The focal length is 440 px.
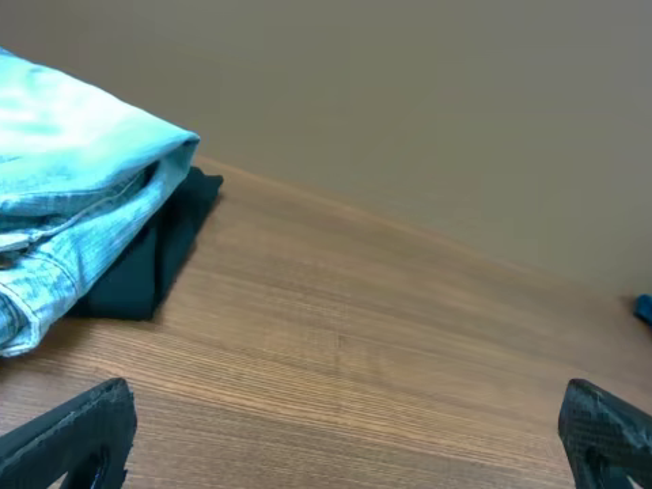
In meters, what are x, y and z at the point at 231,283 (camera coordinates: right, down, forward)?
(-0.084, 0.035, 0.400)

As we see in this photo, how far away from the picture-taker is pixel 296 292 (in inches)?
16.64

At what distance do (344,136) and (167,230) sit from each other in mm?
281

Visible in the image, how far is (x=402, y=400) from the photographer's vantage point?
0.351 meters

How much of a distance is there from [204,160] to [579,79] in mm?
494

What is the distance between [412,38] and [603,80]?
0.836ft

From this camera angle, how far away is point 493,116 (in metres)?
0.568

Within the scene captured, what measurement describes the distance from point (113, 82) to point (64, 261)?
13.95 inches

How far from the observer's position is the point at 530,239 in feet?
2.182

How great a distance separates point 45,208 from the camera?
297 mm

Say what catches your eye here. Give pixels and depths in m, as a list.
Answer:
- black garment [155,258]: 0.355 m

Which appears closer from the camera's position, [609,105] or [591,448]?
[591,448]

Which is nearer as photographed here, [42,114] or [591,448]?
[591,448]

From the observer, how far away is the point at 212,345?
33.2 cm

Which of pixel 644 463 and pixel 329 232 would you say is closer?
pixel 644 463

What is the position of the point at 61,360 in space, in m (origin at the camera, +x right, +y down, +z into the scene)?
(-0.163, 0.072, 0.280)

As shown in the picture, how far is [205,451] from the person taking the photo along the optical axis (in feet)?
0.860

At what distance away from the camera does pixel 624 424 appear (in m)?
0.071
